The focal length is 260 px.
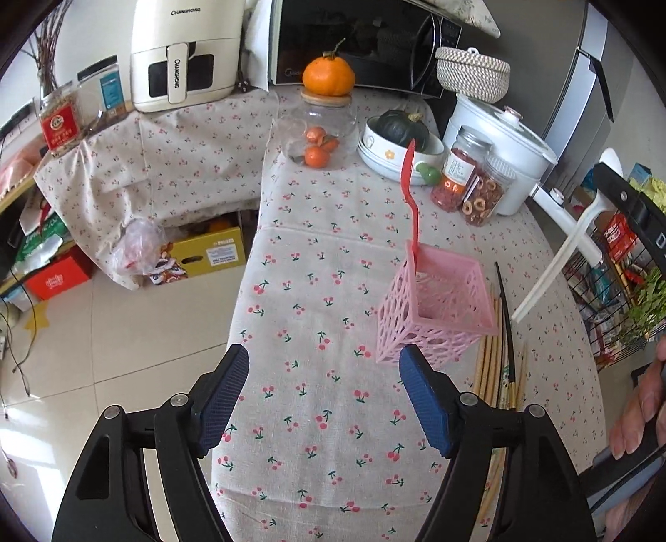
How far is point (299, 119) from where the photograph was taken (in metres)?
0.350

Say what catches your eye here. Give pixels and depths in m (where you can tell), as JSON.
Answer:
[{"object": "cherry-print tablecloth", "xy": [316, 317], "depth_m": 0.261}, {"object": "pink perforated basket", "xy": [437, 308], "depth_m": 0.254}, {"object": "red spatula", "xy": [408, 196], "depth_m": 0.175}, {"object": "air fryer", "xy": [183, 49]}, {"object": "green squash", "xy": [400, 128], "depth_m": 0.362}]

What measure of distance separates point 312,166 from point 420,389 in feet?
1.309

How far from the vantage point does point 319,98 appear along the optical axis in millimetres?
319

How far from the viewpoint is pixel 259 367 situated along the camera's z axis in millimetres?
223

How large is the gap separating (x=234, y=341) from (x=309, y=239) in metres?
0.154

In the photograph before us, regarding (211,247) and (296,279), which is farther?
(211,247)

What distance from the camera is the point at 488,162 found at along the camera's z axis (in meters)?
0.307

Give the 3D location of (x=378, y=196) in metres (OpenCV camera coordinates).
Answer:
(0.084, -0.136, 0.388)

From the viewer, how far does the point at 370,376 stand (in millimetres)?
232

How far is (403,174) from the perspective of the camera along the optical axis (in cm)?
17.0

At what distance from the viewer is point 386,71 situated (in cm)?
41.9

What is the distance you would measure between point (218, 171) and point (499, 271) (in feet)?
1.877

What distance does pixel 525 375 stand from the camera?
242 millimetres

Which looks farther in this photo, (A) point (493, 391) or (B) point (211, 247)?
(B) point (211, 247)

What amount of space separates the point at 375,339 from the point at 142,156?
0.516m

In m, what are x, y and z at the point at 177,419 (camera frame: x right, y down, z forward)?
(-0.046, 0.042, 0.061)

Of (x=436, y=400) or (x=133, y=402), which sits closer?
(x=436, y=400)
